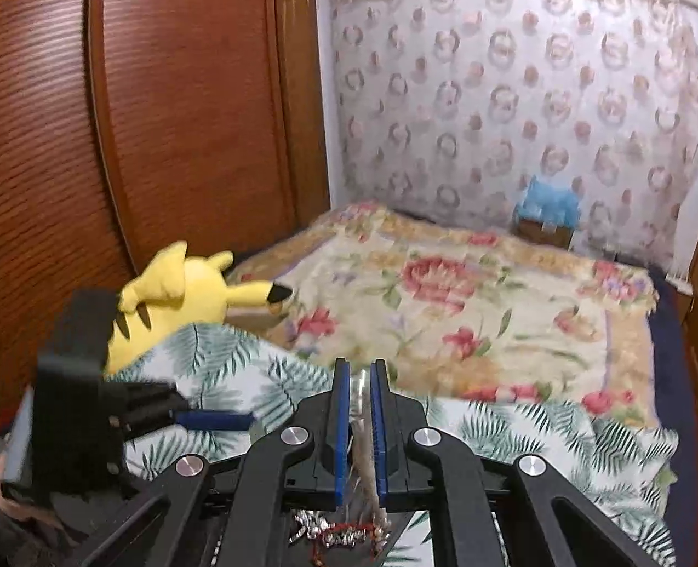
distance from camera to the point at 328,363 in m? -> In camera coordinates, the point at 328,363 has a depth of 0.752 m.
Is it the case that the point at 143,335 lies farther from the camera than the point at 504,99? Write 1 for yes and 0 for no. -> 0
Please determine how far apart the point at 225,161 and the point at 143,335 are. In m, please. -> As the crow flies, the point at 225,161 to the point at 143,335 is 0.688 m.
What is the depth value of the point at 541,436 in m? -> The z-distance from the camera to the point at 541,436 is 0.449 m.
